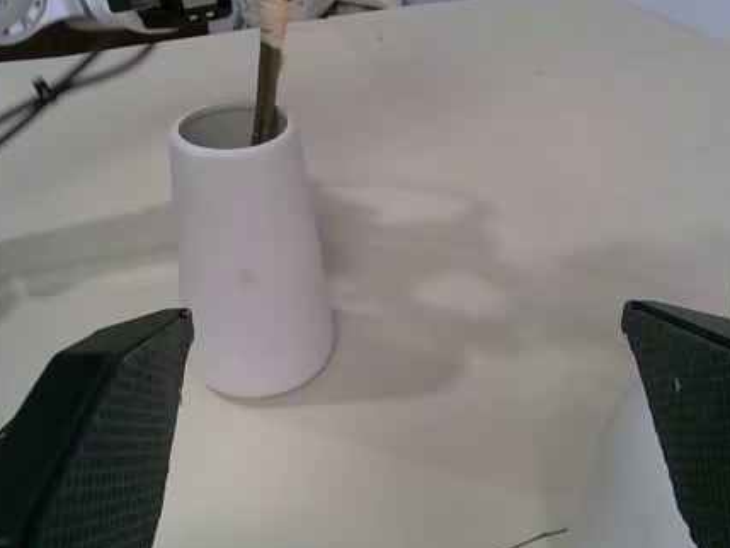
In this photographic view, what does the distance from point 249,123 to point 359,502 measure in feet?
0.563

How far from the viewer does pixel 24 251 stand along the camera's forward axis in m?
0.422

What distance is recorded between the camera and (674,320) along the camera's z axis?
91mm

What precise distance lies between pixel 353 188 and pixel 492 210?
99 mm

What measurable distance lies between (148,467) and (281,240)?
20.6cm

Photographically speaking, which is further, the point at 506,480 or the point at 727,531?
the point at 506,480

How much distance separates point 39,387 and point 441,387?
27.3cm

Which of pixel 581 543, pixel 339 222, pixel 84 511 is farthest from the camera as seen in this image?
pixel 339 222

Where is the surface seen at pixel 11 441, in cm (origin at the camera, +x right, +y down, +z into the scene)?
(-3.4, 1.6, 6.3)

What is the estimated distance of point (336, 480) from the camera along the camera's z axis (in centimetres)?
28.9

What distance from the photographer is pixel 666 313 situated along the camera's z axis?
0.094 m

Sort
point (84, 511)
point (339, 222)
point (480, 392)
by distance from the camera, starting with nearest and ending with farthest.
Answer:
point (84, 511)
point (480, 392)
point (339, 222)

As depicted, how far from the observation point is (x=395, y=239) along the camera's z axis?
1.408 ft

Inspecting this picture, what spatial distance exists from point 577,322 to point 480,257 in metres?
0.075

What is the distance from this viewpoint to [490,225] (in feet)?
1.448

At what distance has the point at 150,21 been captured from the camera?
31.5 cm

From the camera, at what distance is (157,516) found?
0.085m

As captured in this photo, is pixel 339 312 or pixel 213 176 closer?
pixel 213 176

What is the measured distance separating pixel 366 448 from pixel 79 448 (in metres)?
0.248

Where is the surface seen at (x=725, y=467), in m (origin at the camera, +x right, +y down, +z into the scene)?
(0.041, 0.022, 0.077)

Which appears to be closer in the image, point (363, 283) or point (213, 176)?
point (213, 176)

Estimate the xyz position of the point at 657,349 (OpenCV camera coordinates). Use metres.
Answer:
(0.041, 0.011, 0.095)

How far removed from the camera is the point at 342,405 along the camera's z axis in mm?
322
